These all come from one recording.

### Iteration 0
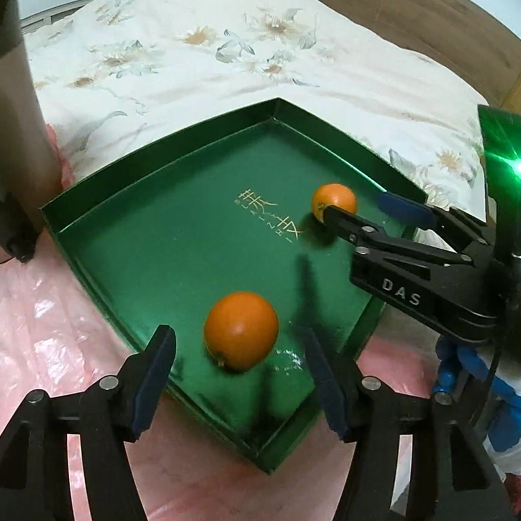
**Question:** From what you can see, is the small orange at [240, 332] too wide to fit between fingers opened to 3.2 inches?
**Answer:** no


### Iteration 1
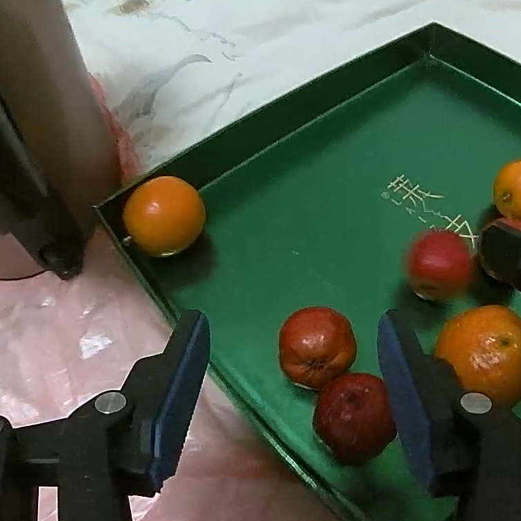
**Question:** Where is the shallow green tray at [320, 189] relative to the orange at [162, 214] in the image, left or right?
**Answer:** right

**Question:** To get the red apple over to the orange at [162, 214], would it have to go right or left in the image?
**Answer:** left

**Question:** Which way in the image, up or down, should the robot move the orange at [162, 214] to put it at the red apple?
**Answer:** down

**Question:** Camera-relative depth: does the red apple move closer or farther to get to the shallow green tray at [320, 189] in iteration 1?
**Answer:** farther

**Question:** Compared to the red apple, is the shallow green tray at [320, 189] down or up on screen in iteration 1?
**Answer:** up

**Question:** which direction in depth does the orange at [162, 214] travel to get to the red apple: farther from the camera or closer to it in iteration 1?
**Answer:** closer

